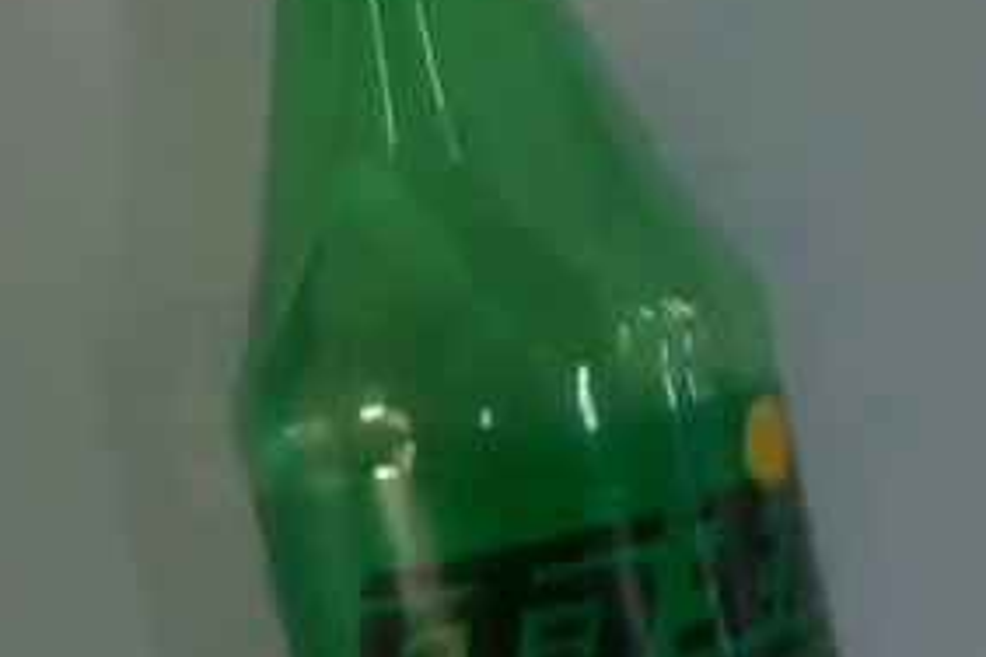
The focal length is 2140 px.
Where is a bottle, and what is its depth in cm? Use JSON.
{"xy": [515, 424], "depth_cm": 22.3}
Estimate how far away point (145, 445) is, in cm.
27.0
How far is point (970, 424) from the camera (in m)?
0.293
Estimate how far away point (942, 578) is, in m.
0.293
